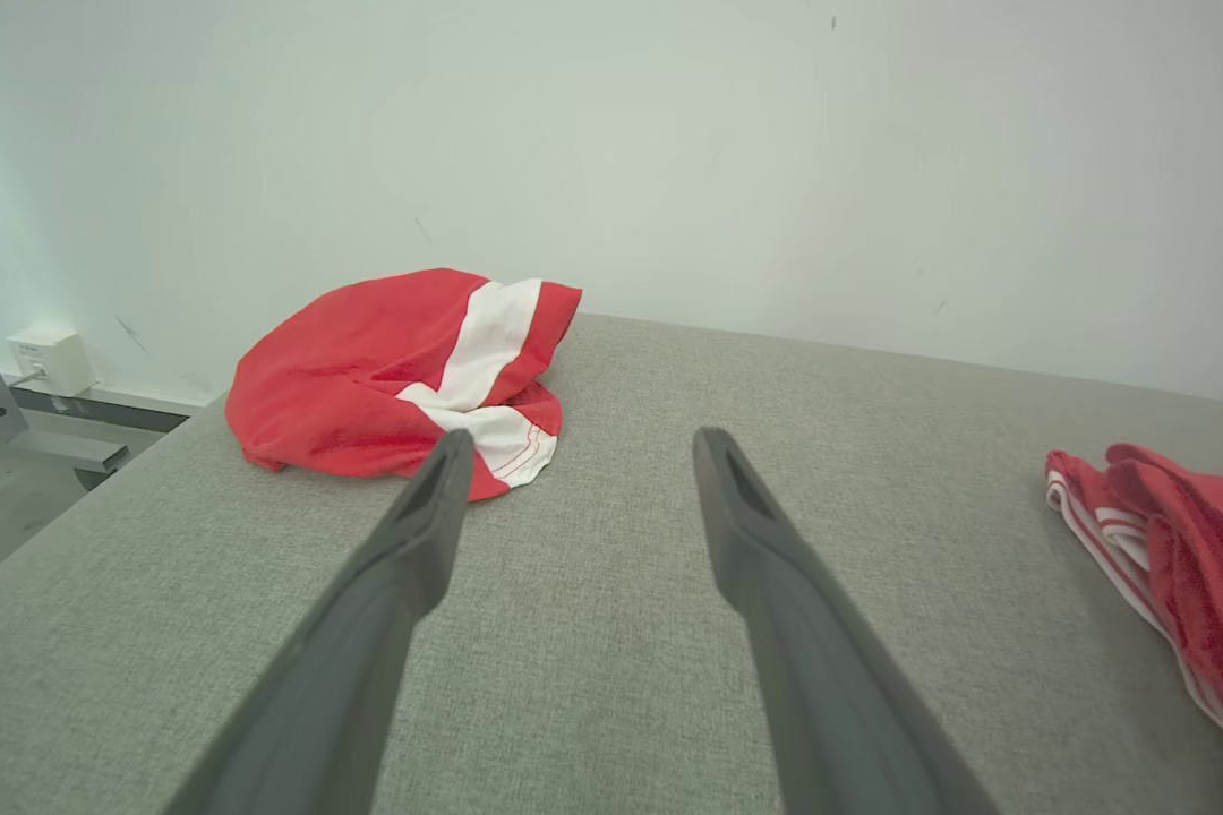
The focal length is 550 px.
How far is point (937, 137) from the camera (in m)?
0.506
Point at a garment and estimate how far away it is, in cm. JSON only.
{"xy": [408, 360], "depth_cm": 29.9}
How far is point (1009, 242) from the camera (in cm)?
53.9
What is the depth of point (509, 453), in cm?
27.8
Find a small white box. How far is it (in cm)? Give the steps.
Pixel: (45, 346)
Opposite edges: (39, 328), (65, 395)
Apparent span = sqrt((65 - 39)^2 + (395 - 328)^2) = 72 px
Actual span: about 10.0 cm
Distance = focal length * actual span / apparent span = 550 * 10.0 / 72 = 76.4 cm
